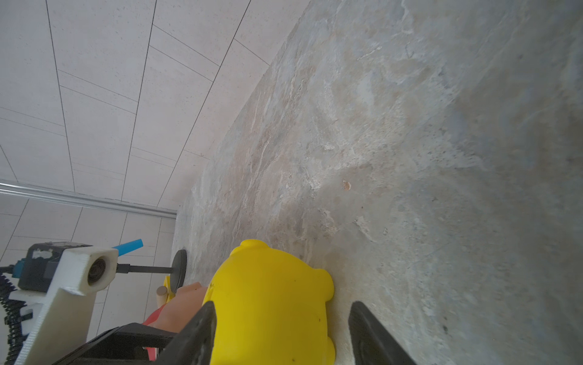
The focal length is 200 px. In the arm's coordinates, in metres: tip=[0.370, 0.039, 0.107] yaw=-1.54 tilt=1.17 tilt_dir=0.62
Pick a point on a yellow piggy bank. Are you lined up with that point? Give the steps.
Yellow piggy bank: at (272, 280)
Spot straight below the gripper: (388, 303)
Offset right in the image: about -0.051 m
Offset up in the image: about 0.014 m
Image right, in the arm's axes = (cos(yaw), sin(yaw)) = (cos(-1.54), sin(-1.54)) = (0.031, -1.000)
Image up, in the arm's axes = (-sin(yaw), cos(yaw)) = (1.000, 0.031)
Move = offset right * image right + offset up * image up = -0.051 * (0.031, -1.000) + 0.014 * (1.000, 0.031) = (0.012, 0.051) m
Goal = tip + move = (0.370, 0.039) + (0.012, 0.051) = (0.382, 0.090) m
Length of the move = sqrt(0.012^2 + 0.051^2) = 0.052 m
Lined up (within 0.02 m)? 0.052 >= 0.02, so no
